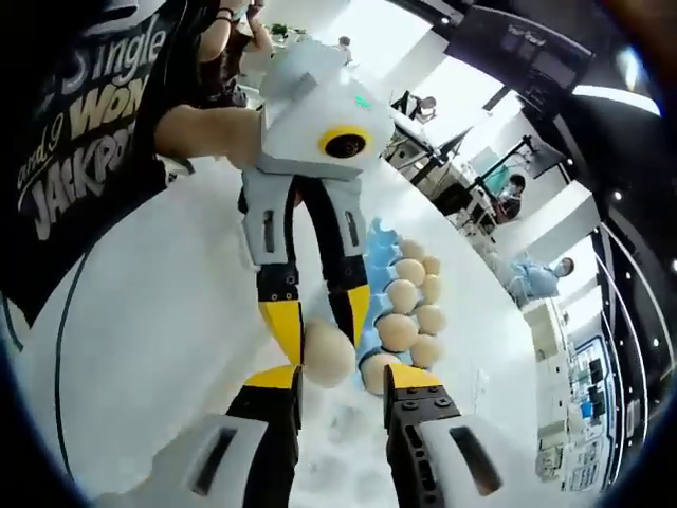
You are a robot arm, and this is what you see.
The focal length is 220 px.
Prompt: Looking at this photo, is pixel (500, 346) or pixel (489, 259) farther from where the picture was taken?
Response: pixel (489, 259)

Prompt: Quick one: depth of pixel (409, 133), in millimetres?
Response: 608

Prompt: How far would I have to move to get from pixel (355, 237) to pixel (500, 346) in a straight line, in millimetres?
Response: 555

